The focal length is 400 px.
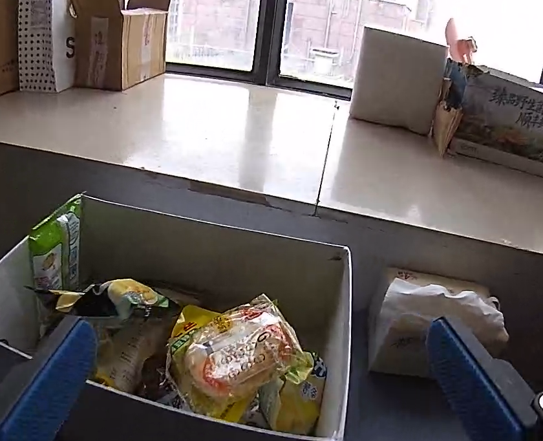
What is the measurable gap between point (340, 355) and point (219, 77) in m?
0.805

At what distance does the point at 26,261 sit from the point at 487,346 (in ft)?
1.484

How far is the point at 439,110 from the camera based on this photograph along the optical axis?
646 mm

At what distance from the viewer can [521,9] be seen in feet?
2.359

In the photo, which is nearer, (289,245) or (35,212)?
(289,245)

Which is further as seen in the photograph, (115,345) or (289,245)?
(289,245)

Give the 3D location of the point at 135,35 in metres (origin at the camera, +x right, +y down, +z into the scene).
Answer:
(-0.279, -0.380, 0.722)

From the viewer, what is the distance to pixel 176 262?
0.408 m

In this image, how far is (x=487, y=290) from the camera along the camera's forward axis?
411mm

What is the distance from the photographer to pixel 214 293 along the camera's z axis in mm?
418

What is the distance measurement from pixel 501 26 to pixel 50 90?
1.031m

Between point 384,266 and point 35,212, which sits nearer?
point 384,266

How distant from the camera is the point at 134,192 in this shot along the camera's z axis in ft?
1.495

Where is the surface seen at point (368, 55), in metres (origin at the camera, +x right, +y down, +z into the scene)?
(0.181, -0.301, 0.672)

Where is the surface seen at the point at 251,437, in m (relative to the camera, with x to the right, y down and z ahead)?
(-0.010, 0.125, 0.204)

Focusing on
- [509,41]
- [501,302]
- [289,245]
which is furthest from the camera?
[509,41]

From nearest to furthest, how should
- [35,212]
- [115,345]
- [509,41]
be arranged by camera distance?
[115,345] < [35,212] < [509,41]

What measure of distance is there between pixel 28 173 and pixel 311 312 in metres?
0.419

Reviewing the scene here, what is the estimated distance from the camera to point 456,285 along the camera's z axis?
40.8 cm

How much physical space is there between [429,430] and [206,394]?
0.231 m

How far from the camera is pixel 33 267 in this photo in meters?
0.300

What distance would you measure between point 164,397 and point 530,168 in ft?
2.330

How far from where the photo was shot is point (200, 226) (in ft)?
1.260
